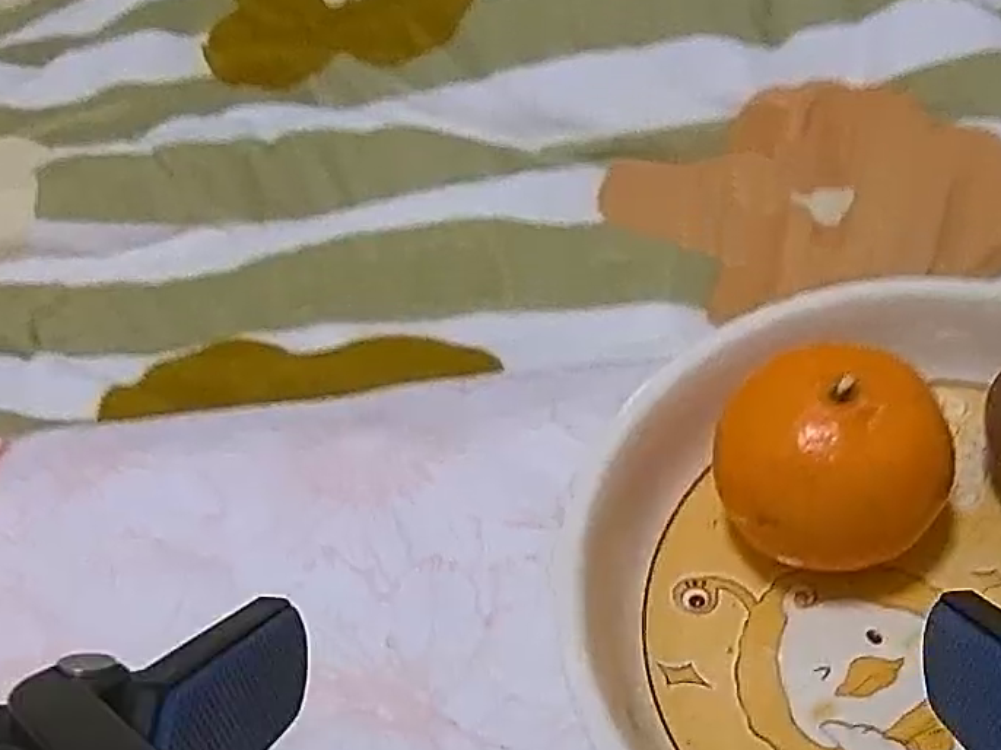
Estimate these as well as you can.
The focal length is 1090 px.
Prompt: Work out how far the striped flowered quilt at (571, 111) is from the mandarin at (831, 447). Report lengths in centimetres. Digits only.
Response: 55.3

Prompt: Looking at the mandarin at (831, 447), how wide is it, in centimetres? Digits only.
Response: 6.1

Prompt: Which sits in front relative to the camera, the striped flowered quilt at (571, 111) or the mandarin at (831, 447)?
Response: mandarin

